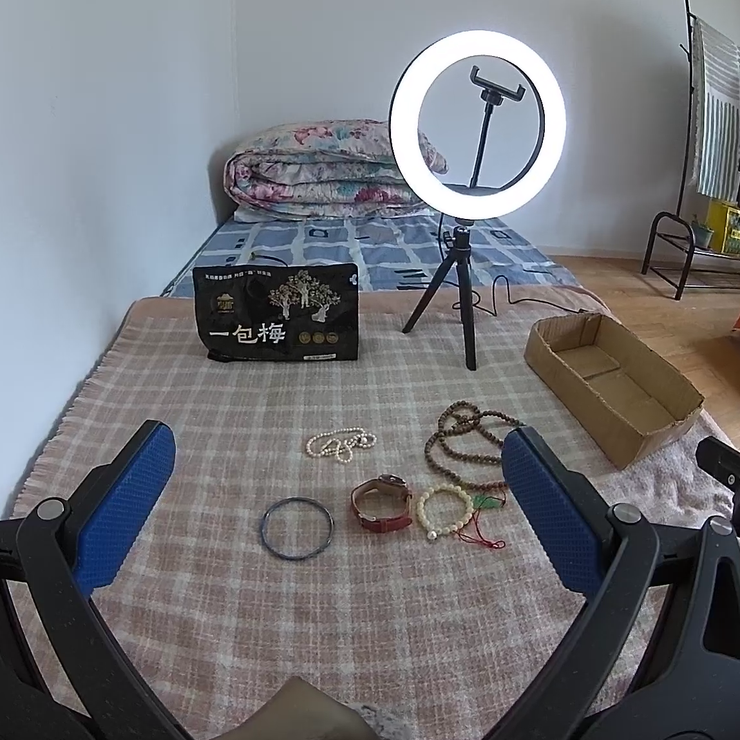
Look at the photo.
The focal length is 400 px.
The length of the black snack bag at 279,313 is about 9.2 inches.
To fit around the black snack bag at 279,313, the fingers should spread 5.5 inches.
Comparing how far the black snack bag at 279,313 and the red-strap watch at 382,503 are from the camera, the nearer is the red-strap watch.
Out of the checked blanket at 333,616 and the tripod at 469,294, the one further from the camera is the tripod.
